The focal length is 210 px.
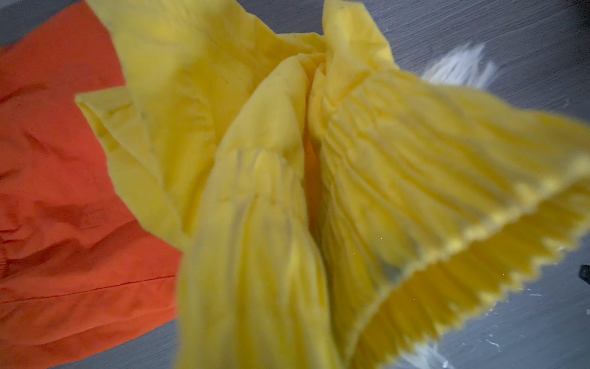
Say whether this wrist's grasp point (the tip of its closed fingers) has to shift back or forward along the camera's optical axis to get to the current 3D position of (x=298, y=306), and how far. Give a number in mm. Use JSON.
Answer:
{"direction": "back", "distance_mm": 30}

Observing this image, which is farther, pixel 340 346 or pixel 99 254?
pixel 99 254

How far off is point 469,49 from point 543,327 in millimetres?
397

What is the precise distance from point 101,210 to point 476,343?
51.7 centimetres

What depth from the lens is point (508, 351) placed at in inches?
12.21

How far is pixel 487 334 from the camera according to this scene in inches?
11.97

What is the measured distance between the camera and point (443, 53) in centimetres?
25.6

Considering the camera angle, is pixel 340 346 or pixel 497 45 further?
pixel 497 45

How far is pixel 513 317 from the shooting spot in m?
0.30

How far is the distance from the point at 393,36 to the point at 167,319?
0.41 metres

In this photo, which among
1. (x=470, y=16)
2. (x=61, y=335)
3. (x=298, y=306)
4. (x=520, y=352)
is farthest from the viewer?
(x=520, y=352)

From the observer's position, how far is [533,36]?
264 millimetres

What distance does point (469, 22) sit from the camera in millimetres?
255

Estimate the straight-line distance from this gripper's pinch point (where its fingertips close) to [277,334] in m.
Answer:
0.04

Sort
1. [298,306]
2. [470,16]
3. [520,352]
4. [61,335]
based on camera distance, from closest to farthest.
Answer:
1. [298,306]
2. [61,335]
3. [470,16]
4. [520,352]

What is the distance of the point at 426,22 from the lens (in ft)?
0.82

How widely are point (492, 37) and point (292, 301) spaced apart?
37.1 centimetres

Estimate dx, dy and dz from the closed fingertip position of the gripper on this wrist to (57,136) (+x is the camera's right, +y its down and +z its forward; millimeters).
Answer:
(-242, -88, 110)

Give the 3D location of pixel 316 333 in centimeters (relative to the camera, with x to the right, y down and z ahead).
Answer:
(0.4, 4.5, 6.3)

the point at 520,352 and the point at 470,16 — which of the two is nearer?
the point at 470,16

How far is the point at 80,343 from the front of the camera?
8.77 inches

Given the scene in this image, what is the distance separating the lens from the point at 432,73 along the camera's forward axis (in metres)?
0.26

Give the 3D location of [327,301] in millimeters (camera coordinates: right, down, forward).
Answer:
(9, 41, 73)

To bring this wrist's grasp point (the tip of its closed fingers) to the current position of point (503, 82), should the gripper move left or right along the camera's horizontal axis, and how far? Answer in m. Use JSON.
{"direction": "right", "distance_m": 0.263}

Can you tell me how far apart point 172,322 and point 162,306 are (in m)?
0.07

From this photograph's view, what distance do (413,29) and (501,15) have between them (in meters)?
0.12

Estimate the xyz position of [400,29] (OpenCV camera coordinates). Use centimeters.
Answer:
(12.0, -16.7, 24.9)
